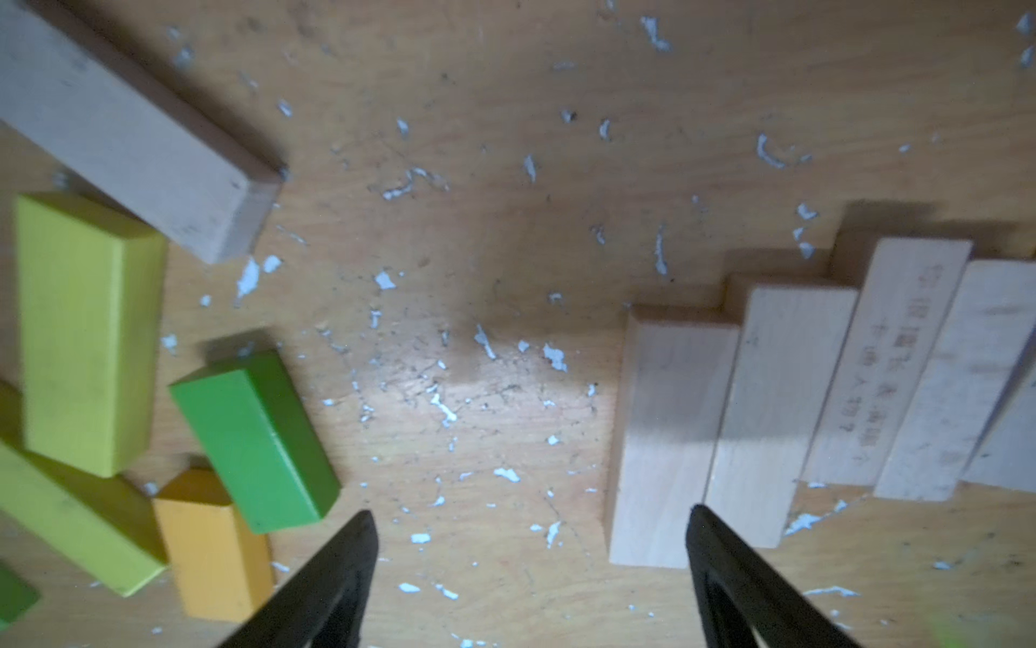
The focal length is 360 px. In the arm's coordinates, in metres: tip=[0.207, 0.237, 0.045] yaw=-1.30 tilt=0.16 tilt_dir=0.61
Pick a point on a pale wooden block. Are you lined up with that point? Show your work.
Pale wooden block: at (681, 343)
Going straight down, the gripper lands at: (527, 437)
Error right in the picture ~ 0.045 m
Error up in the picture ~ 0.039 m
Picture right, in the arm's axes = (cos(yaw), sin(yaw)) = (cos(-1.30), sin(-1.30)) = (0.267, -0.964)
Picture up, in the arm's axes = (-sin(yaw), cos(yaw)) = (0.964, 0.267)
Move = error right * picture right + error up * picture up = 0.045 * (0.267, -0.964) + 0.039 * (0.964, 0.267) = (0.050, -0.033) m
New position = tip + move = (0.207, 0.237) + (0.050, -0.033) = (0.257, 0.204) m
Distance to move = sqrt(0.050**2 + (-0.033)**2) = 0.060 m
Lined up (within 0.02 m)? 0.060 >= 0.02, so no
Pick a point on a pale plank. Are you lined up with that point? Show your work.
Pale plank: at (210, 181)
Going straight down, the gripper lands at: (527, 437)
Error right in the picture ~ -0.085 m
Error up in the picture ~ 0.081 m
Picture right, in the arm's axes = (cos(yaw), sin(yaw)) = (cos(-1.30), sin(-1.30)) = (0.267, -0.964)
Picture up, in the arm's axes = (-sin(yaw), cos(yaw)) = (0.964, 0.267)
Move = error right * picture right + error up * picture up = -0.085 * (0.267, -0.964) + 0.081 * (0.964, 0.267) = (0.055, 0.104) m
New position = tip + move = (0.207, 0.237) + (0.055, 0.104) = (0.262, 0.341) m
Distance to move = sqrt(0.055**2 + 0.104**2) = 0.118 m
Lined up (within 0.02 m)? 0.118 >= 0.02, so no
